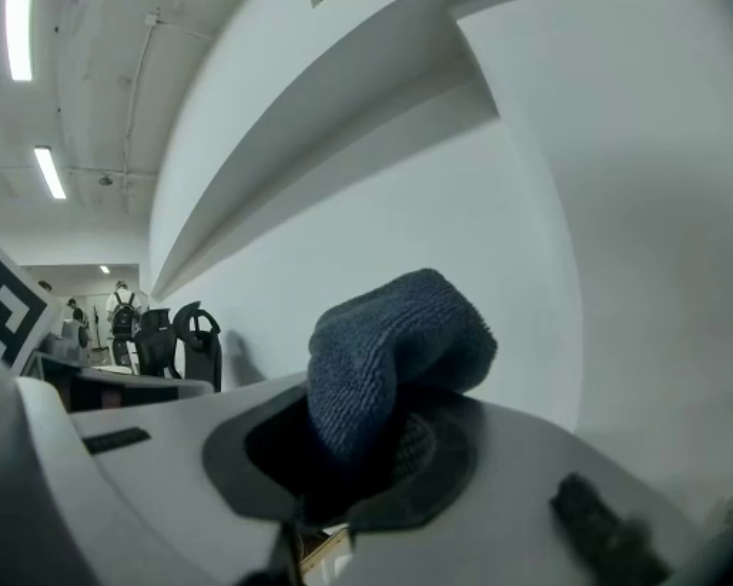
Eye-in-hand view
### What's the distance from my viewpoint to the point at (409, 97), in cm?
I'd say 31 centimetres.

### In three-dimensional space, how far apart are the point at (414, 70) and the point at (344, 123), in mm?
Approximately 188 millimetres.

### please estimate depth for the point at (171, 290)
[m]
Approximately 1.75 metres.

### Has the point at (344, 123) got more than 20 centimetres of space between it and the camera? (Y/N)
Y

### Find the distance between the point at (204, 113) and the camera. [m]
Roughly 0.56 metres.

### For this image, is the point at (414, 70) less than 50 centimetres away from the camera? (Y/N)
Y

